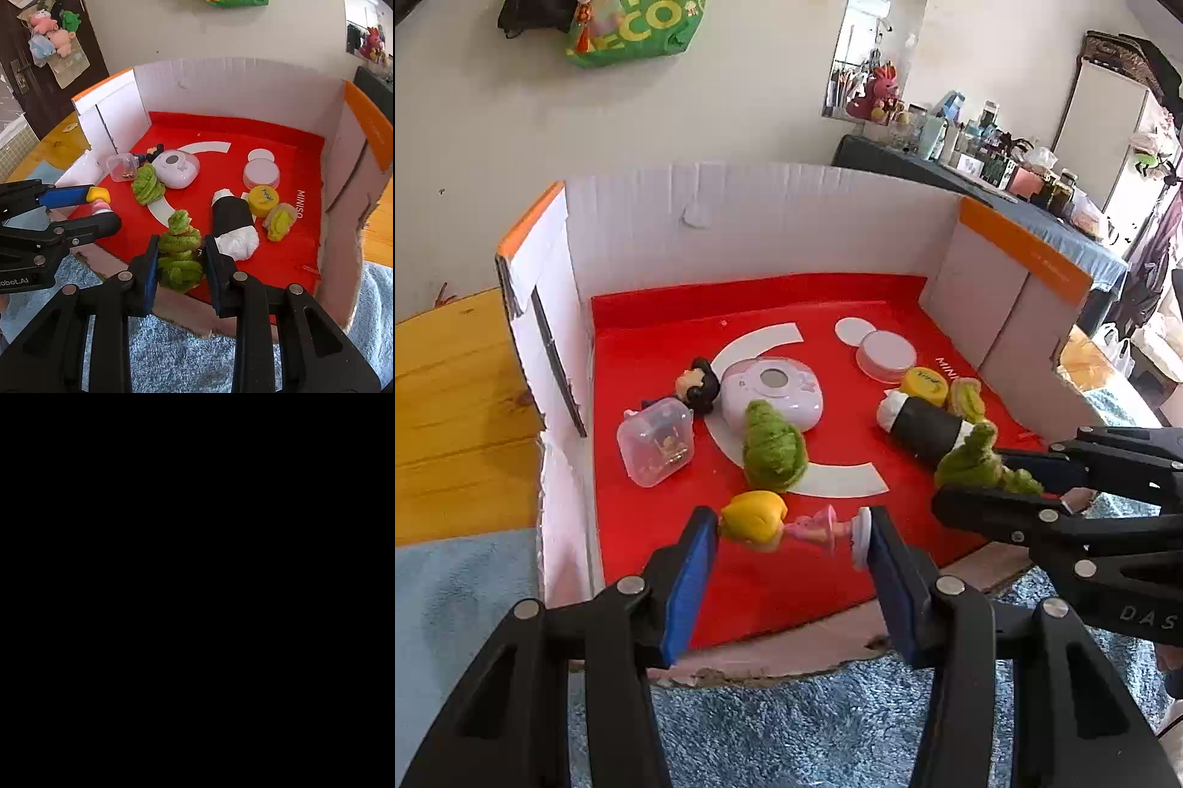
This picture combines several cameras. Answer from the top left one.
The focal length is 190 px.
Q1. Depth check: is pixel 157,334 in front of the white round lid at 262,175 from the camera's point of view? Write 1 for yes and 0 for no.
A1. 1

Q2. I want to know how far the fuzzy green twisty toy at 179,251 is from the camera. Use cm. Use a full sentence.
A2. The distance between the lens and the fuzzy green twisty toy at 179,251 is 10.0 centimetres.

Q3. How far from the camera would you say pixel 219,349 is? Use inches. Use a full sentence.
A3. Measured from the camera, pixel 219,349 is 4.0 inches away.

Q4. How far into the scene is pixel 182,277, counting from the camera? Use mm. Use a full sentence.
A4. Along the camera's viewing axis, pixel 182,277 is 89 millimetres out.

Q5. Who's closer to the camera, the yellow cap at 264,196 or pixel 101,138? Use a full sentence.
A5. In the comparison between the yellow cap at 264,196 and pixel 101,138, the closer to the camera is the yellow cap at 264,196.

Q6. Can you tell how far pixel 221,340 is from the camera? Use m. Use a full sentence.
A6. In this image, the depth of pixel 221,340 is roughly 0.106 metres.

